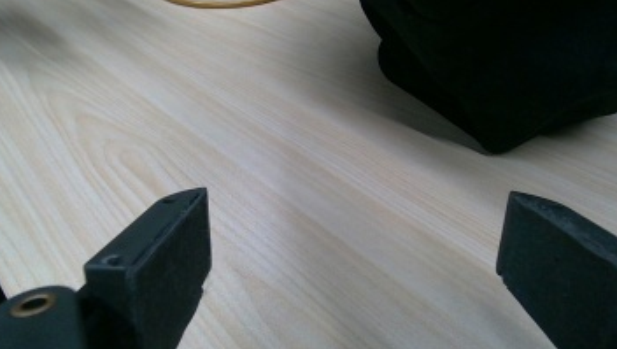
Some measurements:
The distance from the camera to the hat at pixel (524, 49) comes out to 167 mm.
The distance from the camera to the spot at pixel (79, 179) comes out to 195 mm.
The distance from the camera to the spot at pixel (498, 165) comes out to 192 mm.
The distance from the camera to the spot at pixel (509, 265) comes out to 94 mm.
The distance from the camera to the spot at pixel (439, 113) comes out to 224 mm.
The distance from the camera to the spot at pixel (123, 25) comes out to 328 mm.
